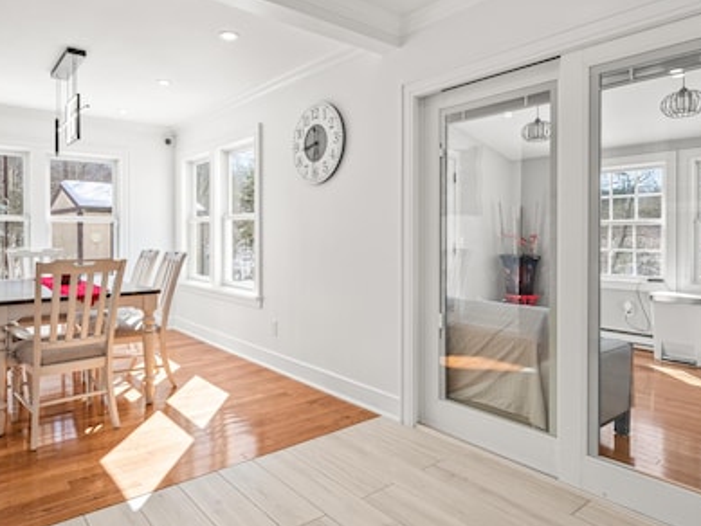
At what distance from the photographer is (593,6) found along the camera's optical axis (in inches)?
90.8

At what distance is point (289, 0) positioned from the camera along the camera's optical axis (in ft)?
8.32

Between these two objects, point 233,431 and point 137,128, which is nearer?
point 233,431

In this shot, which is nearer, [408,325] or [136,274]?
[408,325]

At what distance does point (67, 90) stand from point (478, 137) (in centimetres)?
372

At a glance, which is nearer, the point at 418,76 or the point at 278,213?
the point at 418,76

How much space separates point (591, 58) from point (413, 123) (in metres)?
1.04

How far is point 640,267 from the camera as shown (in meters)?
2.36

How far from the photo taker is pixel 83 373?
380 cm

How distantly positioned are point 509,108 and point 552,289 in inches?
39.5

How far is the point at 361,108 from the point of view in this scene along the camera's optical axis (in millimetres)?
3481

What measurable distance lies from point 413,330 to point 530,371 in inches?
28.3

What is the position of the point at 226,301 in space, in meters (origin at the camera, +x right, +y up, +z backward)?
(-1.34, -0.40, -5.05)

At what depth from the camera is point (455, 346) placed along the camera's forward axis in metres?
3.10

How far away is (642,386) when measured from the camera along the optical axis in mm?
2408

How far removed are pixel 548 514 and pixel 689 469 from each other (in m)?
0.59

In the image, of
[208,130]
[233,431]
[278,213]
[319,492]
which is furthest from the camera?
[208,130]

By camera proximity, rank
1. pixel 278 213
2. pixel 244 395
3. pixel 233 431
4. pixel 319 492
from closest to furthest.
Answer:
pixel 319 492 → pixel 233 431 → pixel 244 395 → pixel 278 213

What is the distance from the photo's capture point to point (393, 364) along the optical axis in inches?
131

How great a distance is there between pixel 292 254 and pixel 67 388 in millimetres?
2088

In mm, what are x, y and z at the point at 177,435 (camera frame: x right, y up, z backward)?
(-1071, -1050, -2912)

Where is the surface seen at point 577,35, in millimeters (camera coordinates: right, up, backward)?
(1032, 1060, -2357)

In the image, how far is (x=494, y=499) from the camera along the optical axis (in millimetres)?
2361
